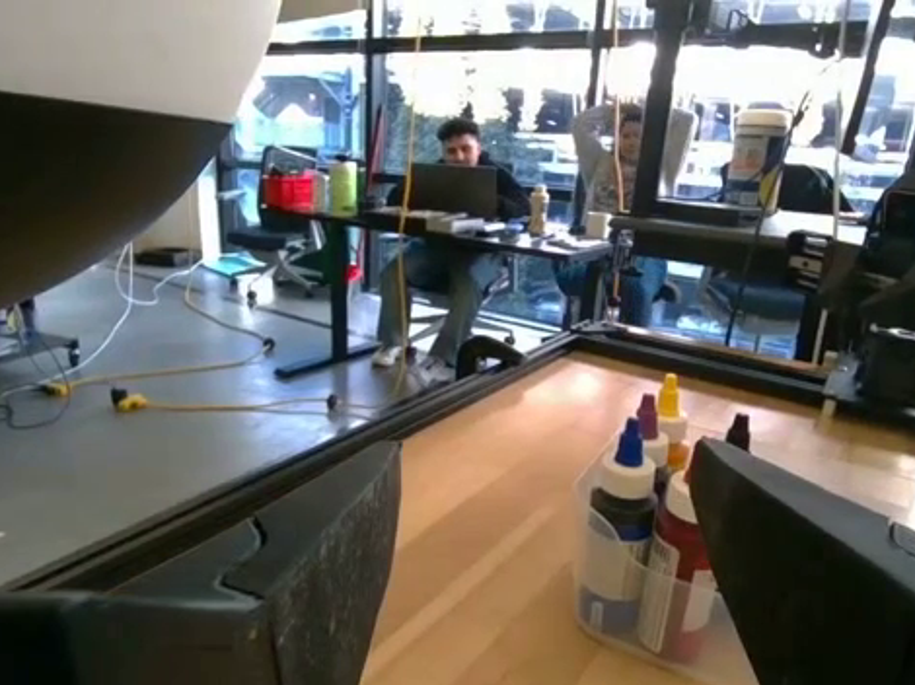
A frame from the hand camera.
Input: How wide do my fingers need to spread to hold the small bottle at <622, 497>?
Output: That'd be about 0.032 m.
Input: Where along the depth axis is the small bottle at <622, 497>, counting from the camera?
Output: Close to 0.320 m.
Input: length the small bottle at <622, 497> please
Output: I'd say 0.119 m.
